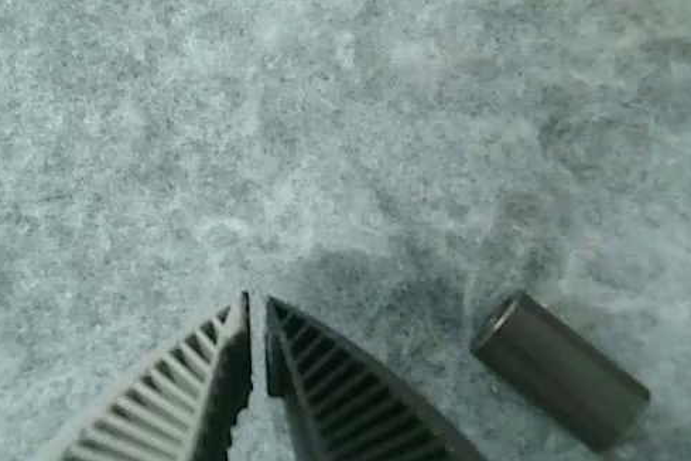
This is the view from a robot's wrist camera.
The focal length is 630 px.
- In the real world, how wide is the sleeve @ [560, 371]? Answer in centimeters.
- About 1.6 centimeters
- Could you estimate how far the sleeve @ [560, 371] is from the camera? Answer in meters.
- About 0.126 meters
